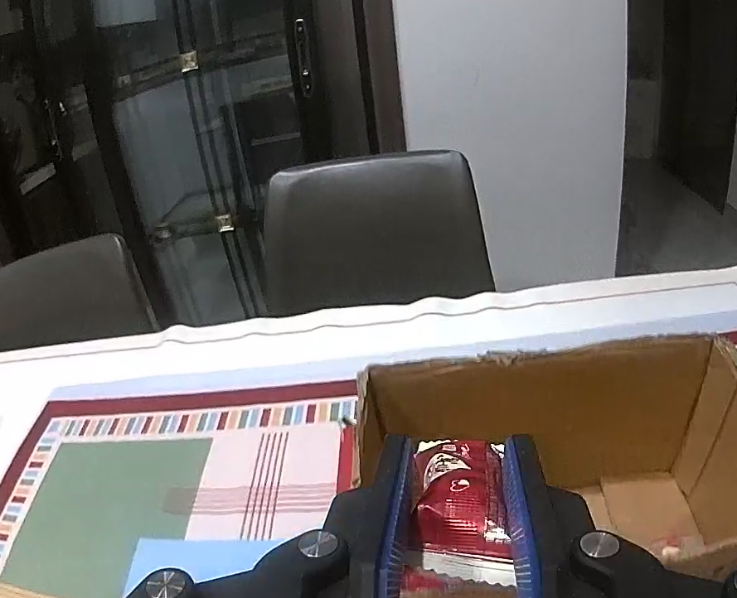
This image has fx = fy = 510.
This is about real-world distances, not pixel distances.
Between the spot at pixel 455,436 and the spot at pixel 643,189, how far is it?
About 2929 mm.
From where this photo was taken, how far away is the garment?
I can't spot any garment.
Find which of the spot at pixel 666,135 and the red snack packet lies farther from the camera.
The spot at pixel 666,135 is the more distant one.
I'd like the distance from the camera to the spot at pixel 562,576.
69 mm, roughly.
